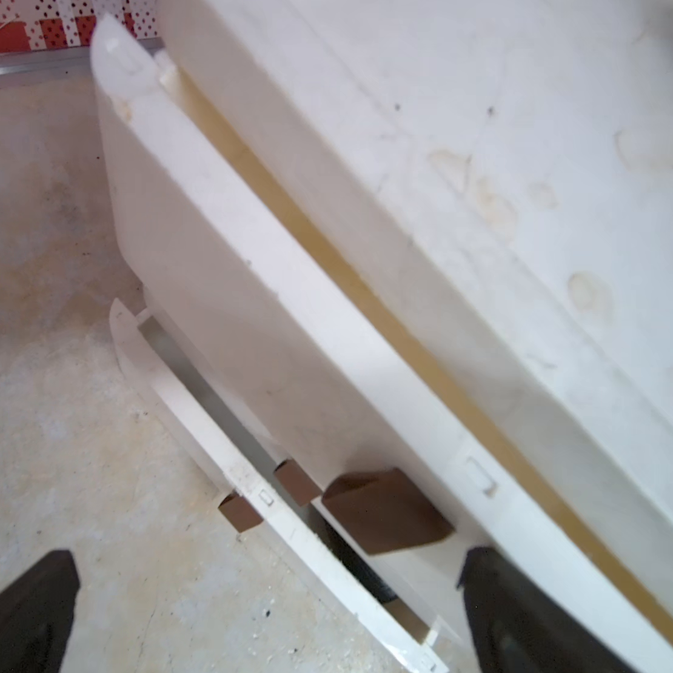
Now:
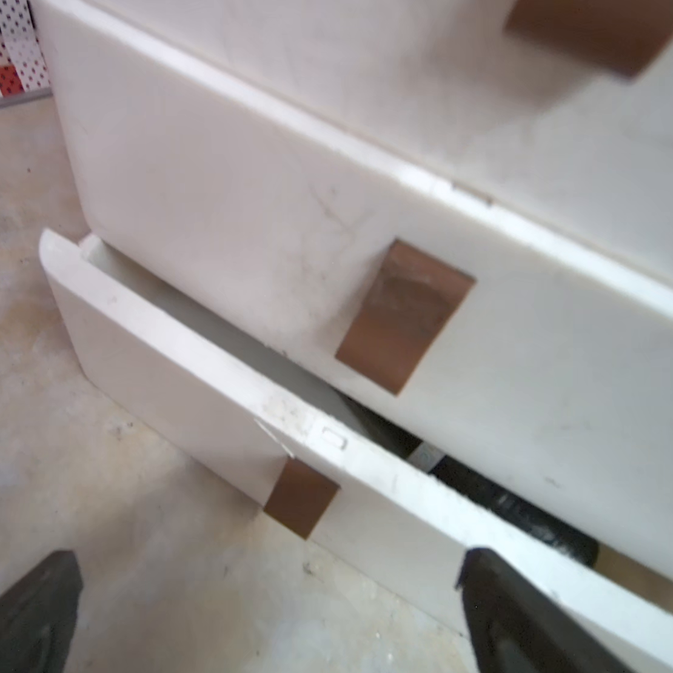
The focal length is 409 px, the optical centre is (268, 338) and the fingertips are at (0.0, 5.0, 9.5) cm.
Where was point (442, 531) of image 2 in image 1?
[309, 566]
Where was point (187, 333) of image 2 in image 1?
[195, 406]
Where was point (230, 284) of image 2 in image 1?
[228, 393]
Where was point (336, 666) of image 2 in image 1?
[240, 597]
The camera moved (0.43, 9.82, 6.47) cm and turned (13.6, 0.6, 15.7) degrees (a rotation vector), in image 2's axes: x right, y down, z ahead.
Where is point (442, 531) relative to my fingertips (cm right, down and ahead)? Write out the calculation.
In image 1: (309, 566)
Lens distortion: small, but non-square pixels can throw off triangulation
Estimated depth ≈ 12.4 cm
Right of the camera ≈ 5.3 cm
Down from the camera ≈ 5.5 cm
Offset = (right, down, depth) - fingertips = (5.3, 5.5, 12.4) - (0.0, 5.0, 9.5) = (5.3, 0.5, 2.9) cm
Between the fingers? no
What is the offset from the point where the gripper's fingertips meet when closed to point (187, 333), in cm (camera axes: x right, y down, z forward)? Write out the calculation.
In image 1: (195, 406)
Lens distortion: small
Without the rotation = (195, 406) rotated by (-13.6, -0.6, -15.7) degrees = (222, 531)
Parallax in y = 531 - 333 = 198 px
Pixels from centre = 531 - 338 = 193 px
Depth = (focal length · move down - pixels from centre · move ahead) / parallax = (409 · 9.82 - 193 · 6.47) / 198 = (4016.38 - 1248.71) / 198 = 2767.67 / 198 = 14.0 cm
Right of the camera = (x - centre x) · depth / focal length = (187 - 268) · 14.0 / 409 = -2.8 cm
Down from the camera = (y - centre y) · depth / focal length = (333 - 338) · 14.0 / 409 = -0.2 cm
Offset = (right, down, depth) - fingertips = (-2.8, -0.2, 14.0) - (0.0, 5.0, 9.5) = (-2.8, -5.2, 4.5) cm
Between the fingers? no
